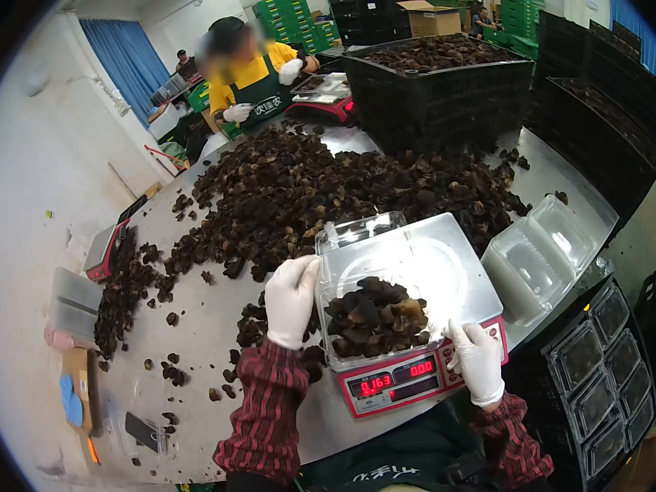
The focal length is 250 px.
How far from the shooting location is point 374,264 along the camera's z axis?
439mm

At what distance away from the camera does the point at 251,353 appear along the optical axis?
302 mm

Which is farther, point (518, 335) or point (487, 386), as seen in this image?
point (518, 335)

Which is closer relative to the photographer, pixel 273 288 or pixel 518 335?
pixel 273 288

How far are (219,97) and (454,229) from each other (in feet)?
4.054

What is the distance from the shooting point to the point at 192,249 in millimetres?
760

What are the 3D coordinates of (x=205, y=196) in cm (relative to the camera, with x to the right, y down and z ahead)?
(-47.2, -19.5, 88.0)

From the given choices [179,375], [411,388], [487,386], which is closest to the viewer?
[487,386]

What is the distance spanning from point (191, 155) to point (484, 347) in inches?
143.82

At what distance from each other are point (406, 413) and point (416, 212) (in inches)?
16.82

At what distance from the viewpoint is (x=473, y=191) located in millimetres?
542

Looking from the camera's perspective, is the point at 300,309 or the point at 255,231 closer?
the point at 300,309

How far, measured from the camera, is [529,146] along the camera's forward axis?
613 mm

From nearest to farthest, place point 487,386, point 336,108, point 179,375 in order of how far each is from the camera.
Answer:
point 487,386 < point 179,375 < point 336,108

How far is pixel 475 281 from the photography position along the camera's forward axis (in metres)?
0.368

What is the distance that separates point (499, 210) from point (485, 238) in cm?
9.4

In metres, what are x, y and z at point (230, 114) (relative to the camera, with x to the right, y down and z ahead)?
(-0.473, -0.629, 1.018)

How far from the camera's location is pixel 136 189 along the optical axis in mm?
2125

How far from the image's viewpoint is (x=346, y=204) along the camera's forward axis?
64.2 cm

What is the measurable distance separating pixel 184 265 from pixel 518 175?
42.63 inches

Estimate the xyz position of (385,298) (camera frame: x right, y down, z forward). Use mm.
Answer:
(80, 72, 340)

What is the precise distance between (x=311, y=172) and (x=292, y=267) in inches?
17.60

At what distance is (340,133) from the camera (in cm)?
90.3
